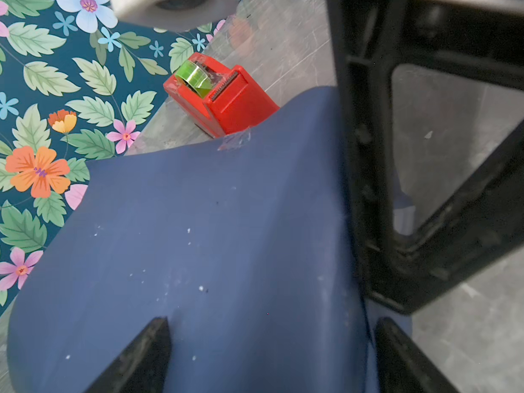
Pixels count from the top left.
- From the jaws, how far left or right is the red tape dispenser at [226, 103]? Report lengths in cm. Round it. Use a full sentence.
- Relative to the jaws, the side-to-side position of the red tape dispenser at [226, 103] is 4 cm left.
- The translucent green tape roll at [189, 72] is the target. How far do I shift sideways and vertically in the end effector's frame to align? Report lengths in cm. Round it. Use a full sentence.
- Aligning the claw with the translucent green tape roll at [189, 72] in gripper coordinates takes 8 cm left and 4 cm up.
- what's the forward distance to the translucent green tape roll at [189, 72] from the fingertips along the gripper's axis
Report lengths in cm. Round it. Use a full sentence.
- To be level with the translucent green tape roll at [189, 72], the gripper must still advance 25 cm.
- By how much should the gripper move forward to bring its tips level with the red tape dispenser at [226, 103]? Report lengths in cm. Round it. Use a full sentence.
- To be level with the red tape dispenser at [226, 103], the gripper must still advance 18 cm.
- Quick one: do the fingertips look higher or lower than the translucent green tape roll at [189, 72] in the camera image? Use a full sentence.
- The fingertips are lower in the camera image.
